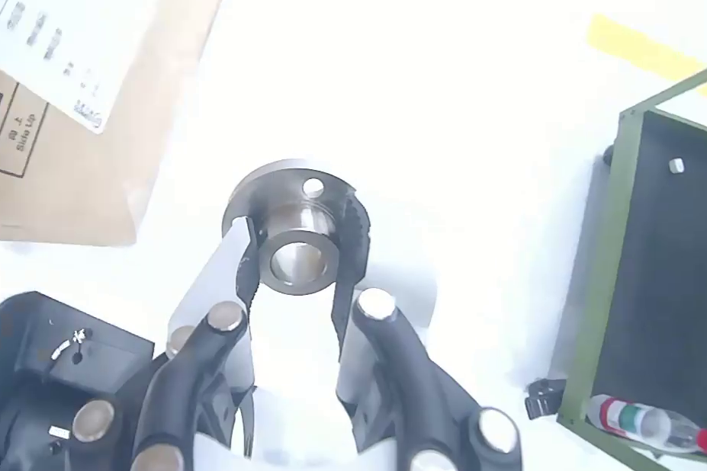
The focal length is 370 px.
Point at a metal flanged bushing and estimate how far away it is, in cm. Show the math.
Pixel: (292, 204)
Edge pixels: (273, 288), (294, 161)
Size in pixels = √((294 − 273)² + (288 − 161)²) = 129 px
True size ≈ 4.6 cm
Distance from the camera = focal length × true size ÷ size in pixels = 370 × 4.6 ÷ 129 = 13.2 cm
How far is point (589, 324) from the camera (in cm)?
70.0
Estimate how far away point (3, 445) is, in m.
0.576
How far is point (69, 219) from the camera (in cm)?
17.1
